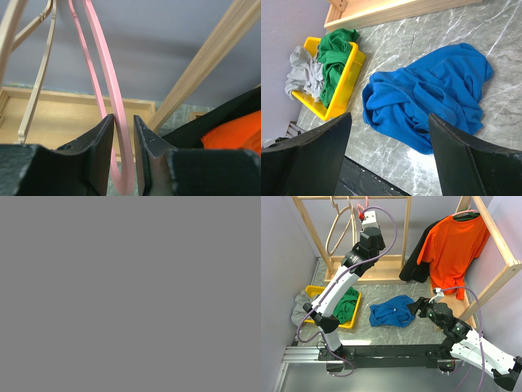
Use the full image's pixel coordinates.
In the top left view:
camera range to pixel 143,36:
0.46 m
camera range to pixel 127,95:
0.70 m
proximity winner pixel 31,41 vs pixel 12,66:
Pixel 31,41
